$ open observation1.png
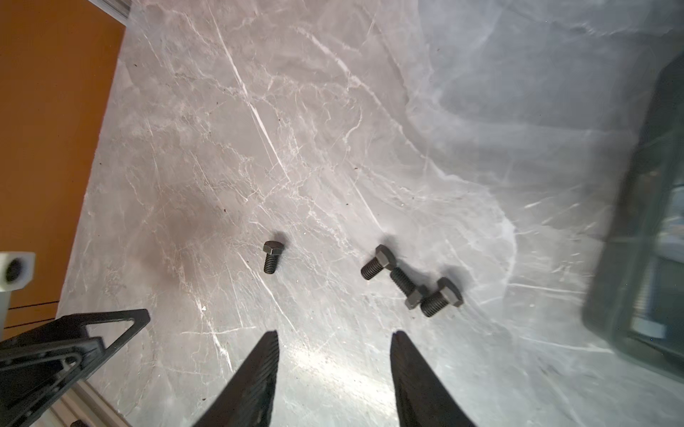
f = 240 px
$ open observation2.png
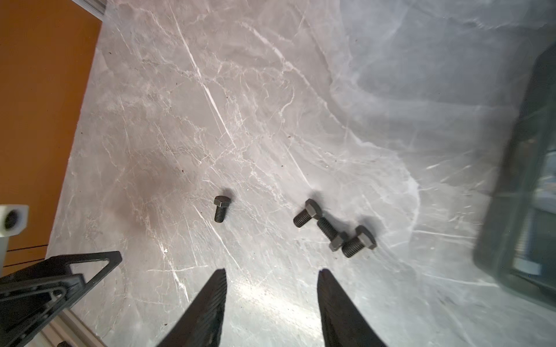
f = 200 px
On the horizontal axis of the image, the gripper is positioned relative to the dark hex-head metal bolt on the left.
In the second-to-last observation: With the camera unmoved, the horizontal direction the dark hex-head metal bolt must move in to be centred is left.
